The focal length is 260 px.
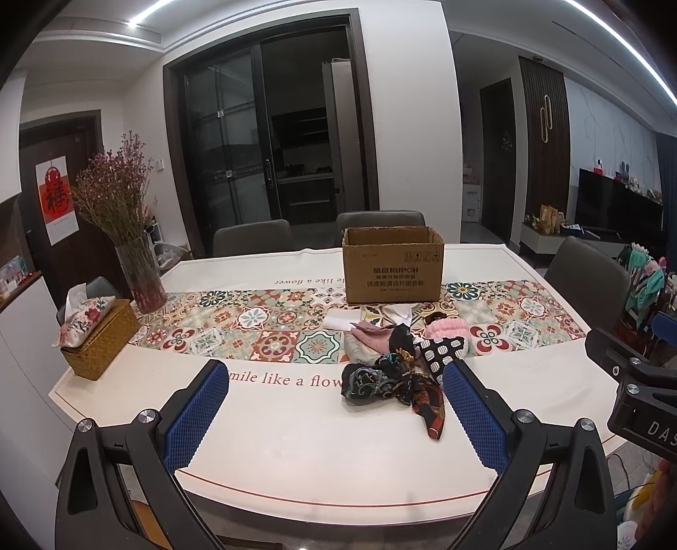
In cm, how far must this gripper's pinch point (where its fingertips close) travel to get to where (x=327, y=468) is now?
26.5

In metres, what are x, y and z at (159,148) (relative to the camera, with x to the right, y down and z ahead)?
(-1.427, -1.127, 1.524)

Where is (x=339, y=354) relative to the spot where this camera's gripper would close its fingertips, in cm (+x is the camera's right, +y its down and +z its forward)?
(0.8, 9.4, 36.1)

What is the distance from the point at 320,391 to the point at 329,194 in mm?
3455

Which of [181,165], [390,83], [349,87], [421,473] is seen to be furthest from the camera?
[181,165]

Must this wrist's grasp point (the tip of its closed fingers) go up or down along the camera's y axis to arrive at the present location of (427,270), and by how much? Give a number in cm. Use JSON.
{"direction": "up", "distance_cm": 7.3}

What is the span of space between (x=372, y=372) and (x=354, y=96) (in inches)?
69.76

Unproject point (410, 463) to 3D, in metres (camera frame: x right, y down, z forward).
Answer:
(0.101, 0.236, 0.283)

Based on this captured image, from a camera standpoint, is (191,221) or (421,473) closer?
(421,473)

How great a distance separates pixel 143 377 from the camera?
446 millimetres

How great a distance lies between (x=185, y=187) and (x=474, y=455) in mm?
2298

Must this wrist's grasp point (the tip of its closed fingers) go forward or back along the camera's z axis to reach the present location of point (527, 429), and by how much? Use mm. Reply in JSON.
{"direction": "back", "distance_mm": 74}

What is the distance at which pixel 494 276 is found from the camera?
68.7 centimetres

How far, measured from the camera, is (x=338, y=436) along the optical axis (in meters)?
0.337

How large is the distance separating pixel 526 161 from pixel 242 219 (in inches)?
112.90

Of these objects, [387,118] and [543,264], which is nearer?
[387,118]

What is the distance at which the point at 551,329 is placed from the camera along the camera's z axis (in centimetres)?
44.9

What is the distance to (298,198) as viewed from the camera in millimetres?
3599

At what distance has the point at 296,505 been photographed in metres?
0.243

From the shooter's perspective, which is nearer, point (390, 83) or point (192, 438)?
point (192, 438)

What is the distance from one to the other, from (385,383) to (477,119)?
4.133 m

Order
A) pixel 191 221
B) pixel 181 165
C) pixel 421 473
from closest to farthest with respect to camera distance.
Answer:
1. pixel 421 473
2. pixel 181 165
3. pixel 191 221

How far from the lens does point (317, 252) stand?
3.142ft

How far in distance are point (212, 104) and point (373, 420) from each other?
217.3 centimetres

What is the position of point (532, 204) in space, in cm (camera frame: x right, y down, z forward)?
(211.1, -88.9, 209.8)

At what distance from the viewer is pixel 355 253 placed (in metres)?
0.567

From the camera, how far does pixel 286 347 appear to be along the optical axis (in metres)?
0.522
